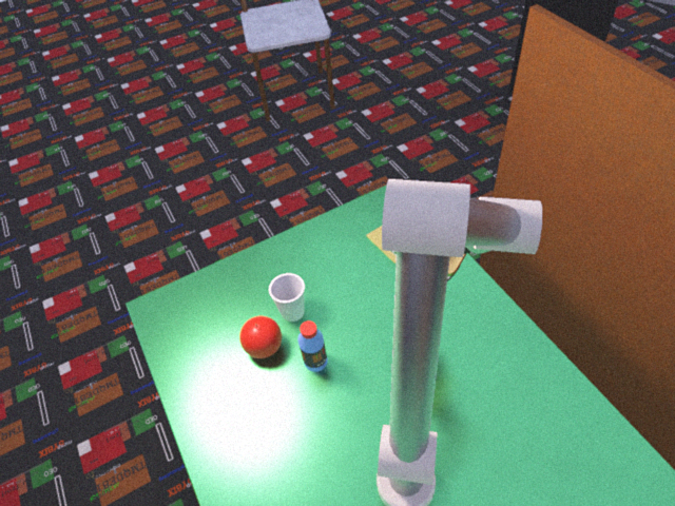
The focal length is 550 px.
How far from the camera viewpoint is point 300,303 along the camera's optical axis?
1.102 meters

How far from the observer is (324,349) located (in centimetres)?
103.8

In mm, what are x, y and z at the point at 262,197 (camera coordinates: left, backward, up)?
(378, -2752, 278)

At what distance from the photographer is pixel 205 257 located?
253.0 cm

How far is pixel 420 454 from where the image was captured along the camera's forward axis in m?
0.768

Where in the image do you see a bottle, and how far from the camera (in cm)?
[312,347], 100.4 cm

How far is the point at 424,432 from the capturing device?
740 millimetres

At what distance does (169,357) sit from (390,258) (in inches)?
20.31

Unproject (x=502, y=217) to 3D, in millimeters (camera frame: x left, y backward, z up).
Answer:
(-199, -660, 43)

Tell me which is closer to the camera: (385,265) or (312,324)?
(312,324)

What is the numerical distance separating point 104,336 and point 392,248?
206.5cm

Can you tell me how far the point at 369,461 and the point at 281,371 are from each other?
244mm

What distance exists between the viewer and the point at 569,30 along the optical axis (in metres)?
1.166

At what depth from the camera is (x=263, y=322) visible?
1065 millimetres

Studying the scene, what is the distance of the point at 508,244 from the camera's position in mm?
732

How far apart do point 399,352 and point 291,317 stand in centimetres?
51.4

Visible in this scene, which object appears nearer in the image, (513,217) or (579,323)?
(513,217)

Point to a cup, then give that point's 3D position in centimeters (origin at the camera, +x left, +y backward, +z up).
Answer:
(288, 291), at (10.3, -115.1, -8.1)

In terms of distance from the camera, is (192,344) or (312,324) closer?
(312,324)
